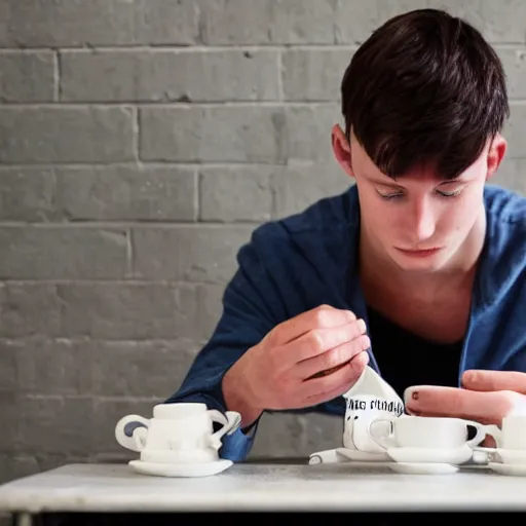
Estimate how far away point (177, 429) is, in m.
1.64
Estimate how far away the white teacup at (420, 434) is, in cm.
163.6
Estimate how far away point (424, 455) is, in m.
1.63
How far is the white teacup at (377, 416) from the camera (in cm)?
170.5
